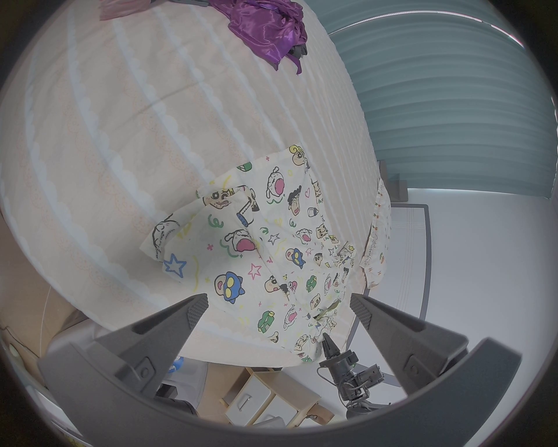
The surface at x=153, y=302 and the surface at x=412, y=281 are 1329 mm apart.
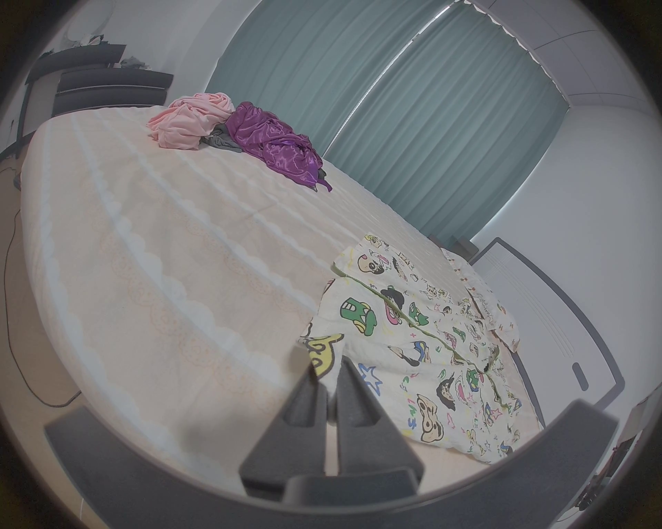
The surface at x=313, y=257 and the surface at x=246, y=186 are 177 mm apart.
